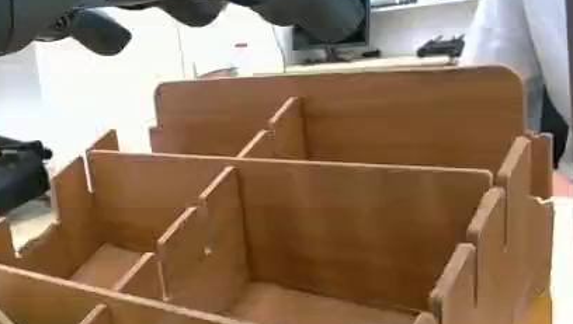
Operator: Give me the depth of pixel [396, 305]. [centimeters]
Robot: Approx. 22.5 cm.
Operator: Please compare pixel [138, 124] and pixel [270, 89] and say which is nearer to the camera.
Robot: Pixel [270, 89].
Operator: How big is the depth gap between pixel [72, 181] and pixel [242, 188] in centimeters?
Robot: Approx. 5.3 cm.
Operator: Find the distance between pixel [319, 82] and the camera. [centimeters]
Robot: Approx. 27.1 cm.
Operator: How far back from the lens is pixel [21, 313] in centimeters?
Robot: Approx. 22.3 cm.
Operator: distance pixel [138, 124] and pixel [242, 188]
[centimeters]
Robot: Approx. 44.4 cm.
